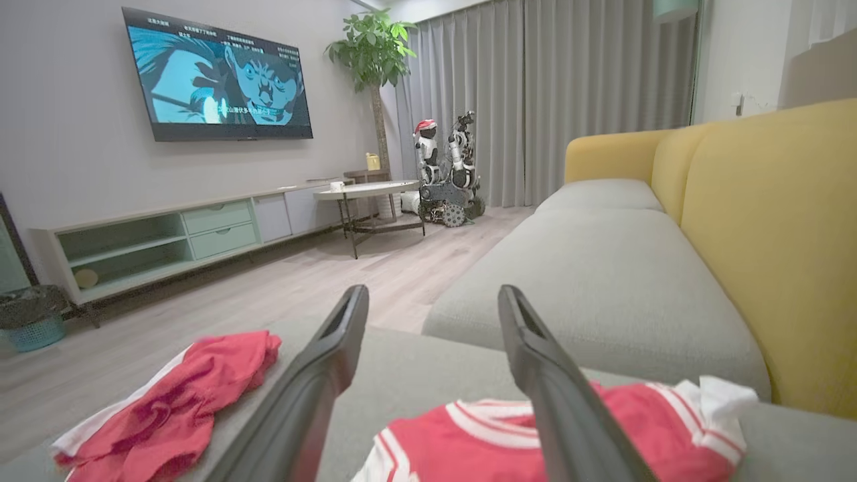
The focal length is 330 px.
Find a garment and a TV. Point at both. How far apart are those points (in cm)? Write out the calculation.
Garment: pixel (138, 444), depth ≈ 31.8 cm
TV: pixel (221, 75), depth ≈ 216.3 cm
Offset in the image plane ≈ 184.0 cm
Depth offset = 216.3 - 31.8 = 184.5 cm
Distance = √(offset in the image plane² + depth offset²) = √(184.0² + 184.5²) = 260.6 cm
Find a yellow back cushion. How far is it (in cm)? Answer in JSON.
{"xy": [768, 216], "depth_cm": 53.7}
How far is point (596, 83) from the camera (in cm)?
297.4
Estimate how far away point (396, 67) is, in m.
3.081
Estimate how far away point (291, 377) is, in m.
0.075
